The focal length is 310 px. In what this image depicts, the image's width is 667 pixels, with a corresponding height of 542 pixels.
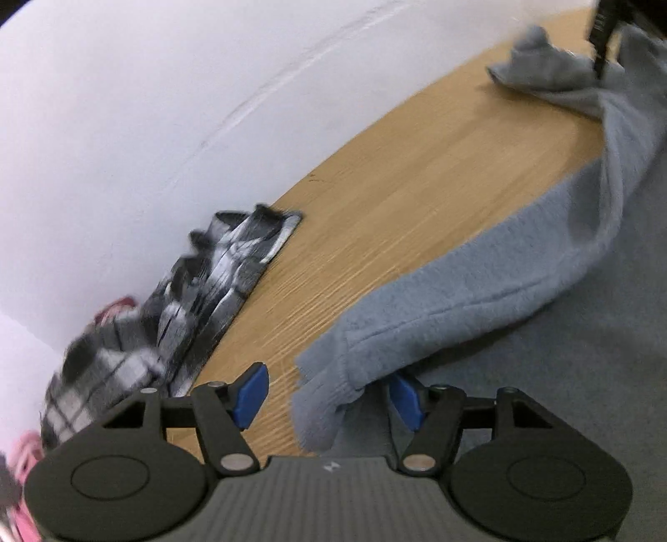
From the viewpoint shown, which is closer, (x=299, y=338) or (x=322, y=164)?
(x=299, y=338)

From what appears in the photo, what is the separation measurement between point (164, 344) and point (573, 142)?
1.820 ft

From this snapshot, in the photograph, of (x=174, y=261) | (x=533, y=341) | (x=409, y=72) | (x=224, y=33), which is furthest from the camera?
(x=174, y=261)

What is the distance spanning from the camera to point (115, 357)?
0.372 metres

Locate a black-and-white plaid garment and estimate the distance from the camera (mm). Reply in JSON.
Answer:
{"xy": [200, 292], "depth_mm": 445}

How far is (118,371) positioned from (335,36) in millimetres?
596

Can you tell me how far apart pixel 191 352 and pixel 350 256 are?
0.251 meters

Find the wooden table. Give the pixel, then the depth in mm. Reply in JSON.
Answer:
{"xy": [396, 217], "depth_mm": 296}

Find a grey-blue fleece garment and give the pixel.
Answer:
(520, 267)

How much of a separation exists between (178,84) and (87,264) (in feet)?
1.288

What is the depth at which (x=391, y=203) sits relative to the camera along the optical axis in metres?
0.316

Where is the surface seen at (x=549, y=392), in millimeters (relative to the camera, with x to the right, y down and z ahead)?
(112, 52, 122)

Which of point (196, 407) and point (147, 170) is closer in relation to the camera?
point (196, 407)

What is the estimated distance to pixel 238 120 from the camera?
43.3cm

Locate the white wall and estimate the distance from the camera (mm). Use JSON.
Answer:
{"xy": [146, 124], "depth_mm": 397}

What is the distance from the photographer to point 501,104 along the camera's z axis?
295 mm

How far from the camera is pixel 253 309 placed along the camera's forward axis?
0.365m

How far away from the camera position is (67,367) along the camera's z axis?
352 mm

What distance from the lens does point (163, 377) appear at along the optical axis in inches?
15.10

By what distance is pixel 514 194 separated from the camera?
217 millimetres

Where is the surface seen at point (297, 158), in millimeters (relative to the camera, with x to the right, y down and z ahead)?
(-49, -216, 490)
